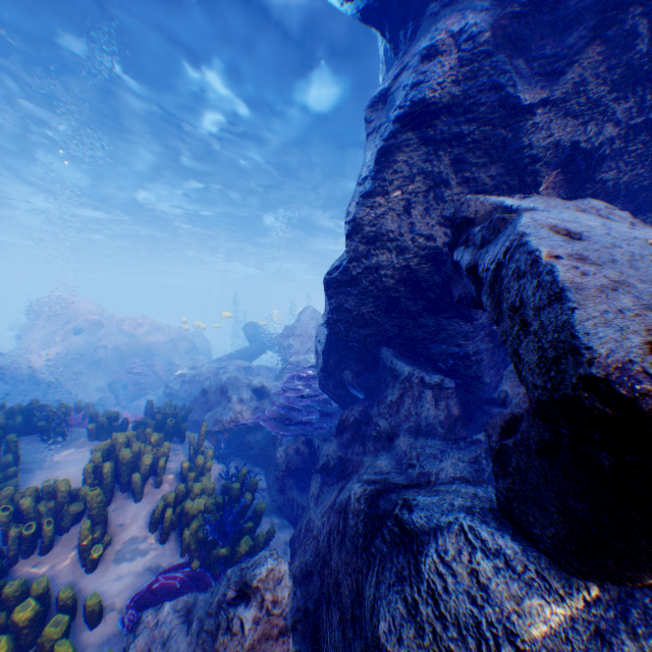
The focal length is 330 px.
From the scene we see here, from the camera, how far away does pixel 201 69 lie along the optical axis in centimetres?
1106

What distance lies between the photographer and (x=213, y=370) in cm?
1327

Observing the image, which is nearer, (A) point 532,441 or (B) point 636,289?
(B) point 636,289

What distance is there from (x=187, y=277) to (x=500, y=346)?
6263cm

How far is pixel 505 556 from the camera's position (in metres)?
1.52

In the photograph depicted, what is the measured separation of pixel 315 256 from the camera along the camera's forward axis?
3716cm

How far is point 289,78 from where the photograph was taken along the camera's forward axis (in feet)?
36.9

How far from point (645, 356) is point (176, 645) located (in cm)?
382

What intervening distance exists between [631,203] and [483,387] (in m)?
2.72

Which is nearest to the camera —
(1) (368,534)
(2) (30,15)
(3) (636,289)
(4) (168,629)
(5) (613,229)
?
(3) (636,289)

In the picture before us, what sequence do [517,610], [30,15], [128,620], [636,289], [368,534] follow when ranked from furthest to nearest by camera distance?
1. [30,15]
2. [128,620]
3. [368,534]
4. [517,610]
5. [636,289]

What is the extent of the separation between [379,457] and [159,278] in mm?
69187

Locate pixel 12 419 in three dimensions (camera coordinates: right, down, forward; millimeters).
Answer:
(-5983, 1780, 6227)

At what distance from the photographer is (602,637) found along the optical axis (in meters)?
1.29

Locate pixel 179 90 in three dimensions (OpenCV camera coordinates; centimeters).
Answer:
(-542, -874, 1209)

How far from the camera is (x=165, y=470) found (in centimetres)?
576

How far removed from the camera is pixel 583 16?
299cm

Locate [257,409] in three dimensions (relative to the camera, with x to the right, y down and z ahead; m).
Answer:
(-1.63, 1.97, 7.72)

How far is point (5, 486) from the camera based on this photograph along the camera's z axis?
4520 millimetres

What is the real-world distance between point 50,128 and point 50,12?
7541 millimetres

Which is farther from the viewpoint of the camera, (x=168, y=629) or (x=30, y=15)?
(x=30, y=15)

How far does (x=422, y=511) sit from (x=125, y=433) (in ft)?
16.7

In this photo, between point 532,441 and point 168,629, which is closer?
point 532,441
